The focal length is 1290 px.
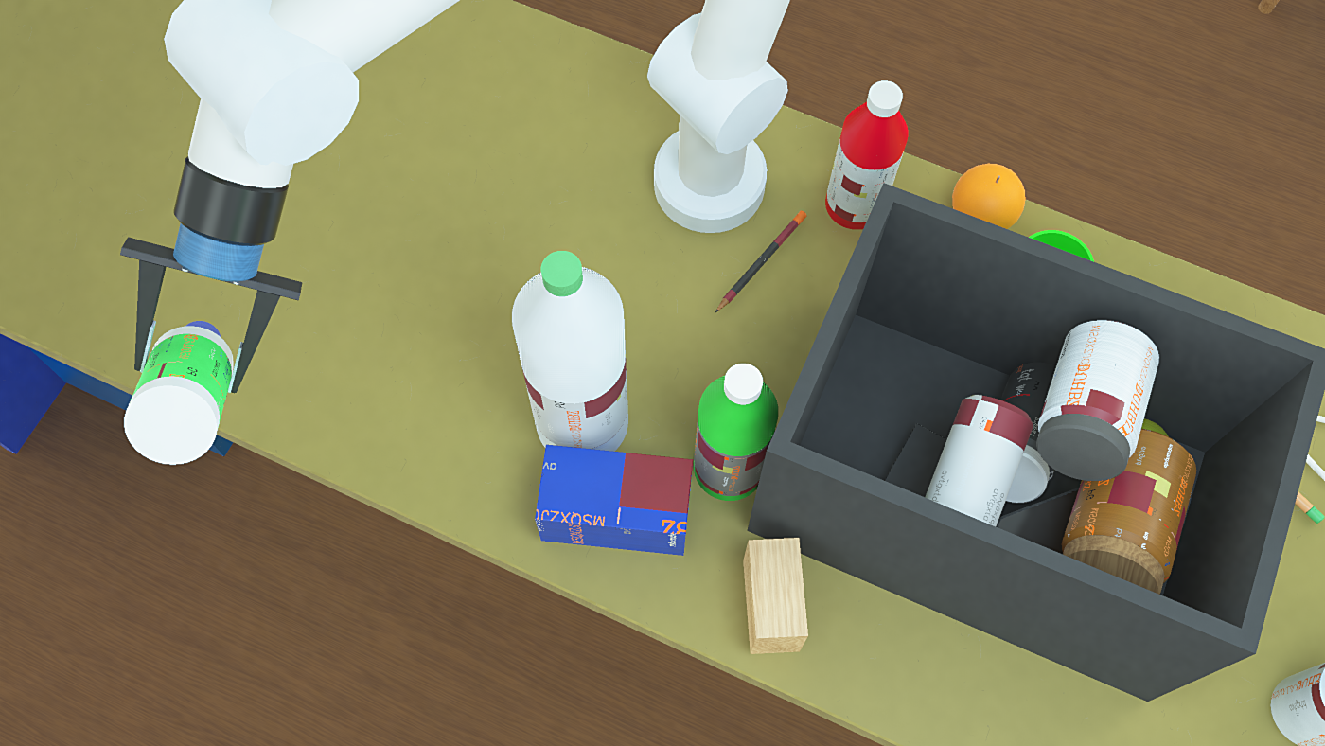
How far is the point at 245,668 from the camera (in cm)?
203.7

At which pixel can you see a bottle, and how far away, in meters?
[573,354], 0.994 meters

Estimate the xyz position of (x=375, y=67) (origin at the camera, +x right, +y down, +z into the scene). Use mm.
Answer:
(-308, -328, 1388)

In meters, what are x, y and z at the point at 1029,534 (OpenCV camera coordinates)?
(0.314, 0.138, 1.107)

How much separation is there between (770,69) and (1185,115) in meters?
1.61

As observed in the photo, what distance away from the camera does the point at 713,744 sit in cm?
199.8

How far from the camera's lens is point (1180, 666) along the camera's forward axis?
101.8cm

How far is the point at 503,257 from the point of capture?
4.263 ft

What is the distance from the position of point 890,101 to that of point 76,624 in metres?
1.59

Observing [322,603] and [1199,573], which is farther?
[322,603]

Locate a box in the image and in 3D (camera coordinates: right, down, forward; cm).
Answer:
[614,500], at (-4.2, 11.1, 112.7)

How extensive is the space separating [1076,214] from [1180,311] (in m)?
1.40

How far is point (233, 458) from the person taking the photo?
217.3cm

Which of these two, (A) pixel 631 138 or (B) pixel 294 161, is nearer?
(B) pixel 294 161

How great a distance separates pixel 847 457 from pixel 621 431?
21.5cm

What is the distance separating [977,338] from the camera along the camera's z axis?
3.984 ft

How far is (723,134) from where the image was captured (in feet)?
3.75

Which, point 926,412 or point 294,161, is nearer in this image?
point 294,161

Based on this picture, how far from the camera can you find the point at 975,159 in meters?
2.42
